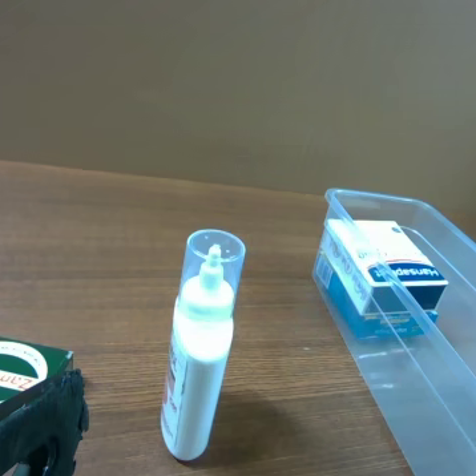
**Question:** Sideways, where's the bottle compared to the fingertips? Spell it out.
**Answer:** five centimetres to the left

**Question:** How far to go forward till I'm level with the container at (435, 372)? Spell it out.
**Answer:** fourteen centimetres

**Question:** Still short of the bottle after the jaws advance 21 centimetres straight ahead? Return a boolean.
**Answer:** false

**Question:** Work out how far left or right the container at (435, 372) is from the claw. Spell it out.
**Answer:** nine centimetres to the right

